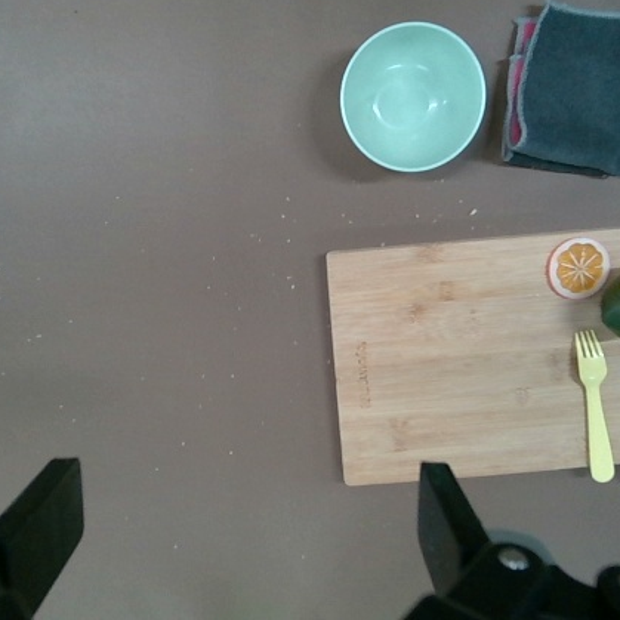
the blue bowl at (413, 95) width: 4.7 in.
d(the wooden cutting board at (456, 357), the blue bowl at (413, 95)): 9.8 in.
